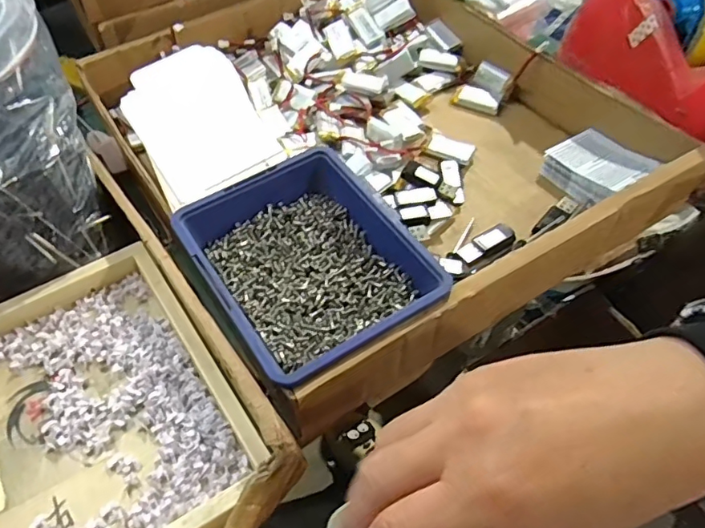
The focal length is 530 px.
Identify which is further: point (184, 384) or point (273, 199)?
point (273, 199)

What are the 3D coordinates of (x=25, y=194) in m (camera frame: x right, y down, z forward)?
(-0.205, -0.044, 0.313)

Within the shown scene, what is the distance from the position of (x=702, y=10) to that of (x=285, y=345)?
0.388 m

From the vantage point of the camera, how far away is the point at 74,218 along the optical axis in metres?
0.338

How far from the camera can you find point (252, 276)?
1.112ft

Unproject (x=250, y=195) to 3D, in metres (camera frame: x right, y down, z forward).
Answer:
(-0.069, -0.046, 0.355)

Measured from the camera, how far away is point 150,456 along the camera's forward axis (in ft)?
0.952

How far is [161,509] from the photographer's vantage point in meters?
0.269

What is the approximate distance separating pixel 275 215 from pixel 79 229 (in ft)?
0.444

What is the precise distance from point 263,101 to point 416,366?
0.926 ft

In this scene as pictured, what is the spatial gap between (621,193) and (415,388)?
743 millimetres

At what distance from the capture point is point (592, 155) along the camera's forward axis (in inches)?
17.68

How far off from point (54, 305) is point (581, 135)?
42.7 cm

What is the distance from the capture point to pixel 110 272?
1.164 feet

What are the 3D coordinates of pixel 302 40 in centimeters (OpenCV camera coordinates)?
(-4.9, -20.8, 50.6)

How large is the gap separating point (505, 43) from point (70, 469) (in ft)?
1.585

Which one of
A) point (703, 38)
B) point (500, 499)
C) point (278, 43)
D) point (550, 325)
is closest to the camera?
point (500, 499)

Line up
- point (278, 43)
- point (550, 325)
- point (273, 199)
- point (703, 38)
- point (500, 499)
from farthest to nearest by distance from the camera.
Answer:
1. point (550, 325)
2. point (278, 43)
3. point (703, 38)
4. point (273, 199)
5. point (500, 499)

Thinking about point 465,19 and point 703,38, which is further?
point 465,19

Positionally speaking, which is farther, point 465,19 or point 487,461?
point 465,19

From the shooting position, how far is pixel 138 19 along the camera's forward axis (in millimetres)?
495

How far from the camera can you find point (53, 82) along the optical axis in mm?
341

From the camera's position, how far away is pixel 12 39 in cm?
27.5
